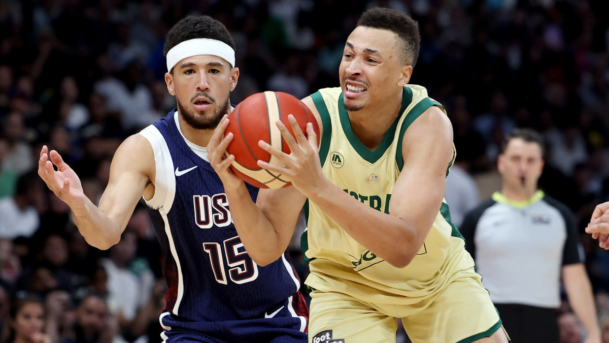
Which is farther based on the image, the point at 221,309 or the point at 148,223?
the point at 148,223

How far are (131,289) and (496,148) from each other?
891cm

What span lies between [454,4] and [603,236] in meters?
20.1

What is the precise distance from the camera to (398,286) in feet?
23.3

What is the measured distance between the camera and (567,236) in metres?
11.8

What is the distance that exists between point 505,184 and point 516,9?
1471cm

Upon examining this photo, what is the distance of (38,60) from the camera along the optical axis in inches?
711

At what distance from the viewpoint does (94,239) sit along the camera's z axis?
6984 millimetres

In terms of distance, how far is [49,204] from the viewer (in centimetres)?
1530

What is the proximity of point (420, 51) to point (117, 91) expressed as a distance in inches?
285

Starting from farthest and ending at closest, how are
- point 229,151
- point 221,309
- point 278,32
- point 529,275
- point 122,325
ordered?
point 278,32 → point 122,325 → point 529,275 → point 221,309 → point 229,151

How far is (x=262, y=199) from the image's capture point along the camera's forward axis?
7.16 m

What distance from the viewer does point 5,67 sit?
17.2m

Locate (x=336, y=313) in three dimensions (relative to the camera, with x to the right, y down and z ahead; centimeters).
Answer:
(16, 71, 725)

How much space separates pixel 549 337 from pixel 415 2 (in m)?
15.6

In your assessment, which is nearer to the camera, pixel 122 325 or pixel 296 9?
pixel 122 325

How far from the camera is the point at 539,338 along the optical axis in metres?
11.5

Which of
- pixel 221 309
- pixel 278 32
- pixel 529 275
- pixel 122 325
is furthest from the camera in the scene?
pixel 278 32

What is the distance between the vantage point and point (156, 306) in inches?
555

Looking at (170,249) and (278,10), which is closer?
(170,249)

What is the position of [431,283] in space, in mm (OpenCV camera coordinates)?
(629, 555, 7215)

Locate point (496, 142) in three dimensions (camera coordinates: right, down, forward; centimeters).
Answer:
(294, -45, 2223)

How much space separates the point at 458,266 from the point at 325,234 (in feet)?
2.36
